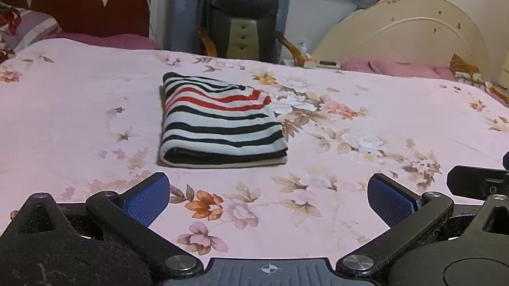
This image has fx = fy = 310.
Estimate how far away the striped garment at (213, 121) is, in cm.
56.4
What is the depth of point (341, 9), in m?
2.220
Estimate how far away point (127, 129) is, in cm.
53.4
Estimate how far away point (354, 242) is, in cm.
39.2
